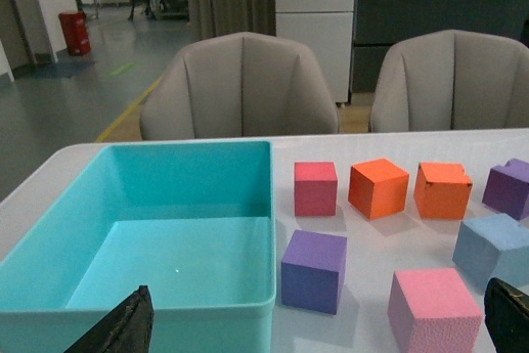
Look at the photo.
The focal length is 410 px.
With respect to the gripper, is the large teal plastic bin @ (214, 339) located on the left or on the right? Pretty sure it's left.
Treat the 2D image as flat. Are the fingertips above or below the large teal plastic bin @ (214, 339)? In the 2D image, the fingertips are above the large teal plastic bin @ (214, 339).
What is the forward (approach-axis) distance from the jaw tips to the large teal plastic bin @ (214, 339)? Estimated 14.4 centimeters.
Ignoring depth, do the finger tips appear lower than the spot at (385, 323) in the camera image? No.
